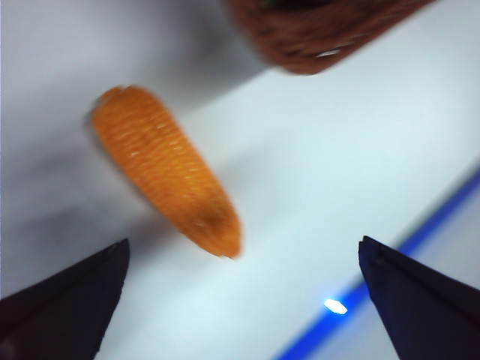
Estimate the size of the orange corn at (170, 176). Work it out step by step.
Actual span ≈ 12.6 cm
Endpoints: (108, 90), (227, 256)
Span in pixels = sqrt((227 - 108)^2 + (256 - 90)^2) = 204 px
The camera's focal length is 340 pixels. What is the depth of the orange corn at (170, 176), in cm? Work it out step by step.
Depth = focal length * actual span / span in pixels = 340 * 12.6 / 204 = 21.0 cm
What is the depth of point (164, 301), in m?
0.243
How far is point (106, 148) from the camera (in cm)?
20.0
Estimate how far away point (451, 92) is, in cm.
34.9
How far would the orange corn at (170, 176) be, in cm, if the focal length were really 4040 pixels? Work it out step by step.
Depth = focal length * actual span / span in pixels = 4040 * 12.6 / 204 = 249.5 cm
